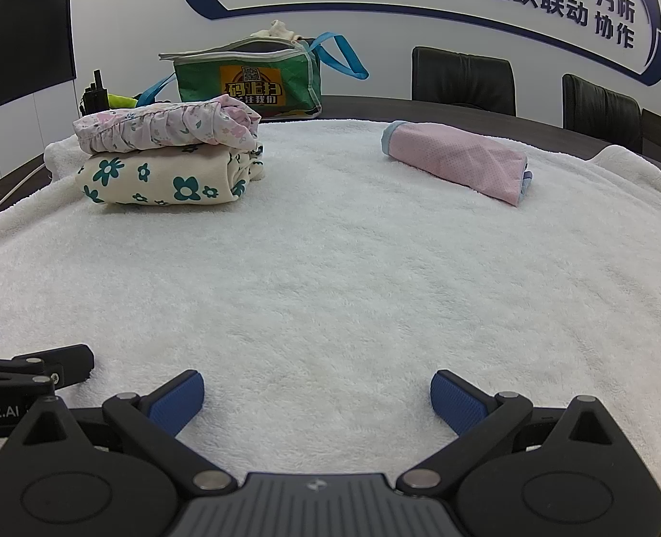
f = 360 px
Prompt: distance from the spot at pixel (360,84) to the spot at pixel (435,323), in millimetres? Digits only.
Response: 2401

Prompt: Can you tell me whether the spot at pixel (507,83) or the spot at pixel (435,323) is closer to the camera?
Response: spot at pixel (435,323)

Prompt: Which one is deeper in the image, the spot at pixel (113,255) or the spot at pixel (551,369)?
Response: spot at pixel (113,255)

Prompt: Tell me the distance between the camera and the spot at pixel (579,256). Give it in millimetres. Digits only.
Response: 241

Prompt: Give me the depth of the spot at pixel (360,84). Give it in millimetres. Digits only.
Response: 2204

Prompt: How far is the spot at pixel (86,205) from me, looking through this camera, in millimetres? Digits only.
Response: 316

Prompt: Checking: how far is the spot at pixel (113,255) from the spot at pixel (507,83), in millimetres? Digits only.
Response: 1627

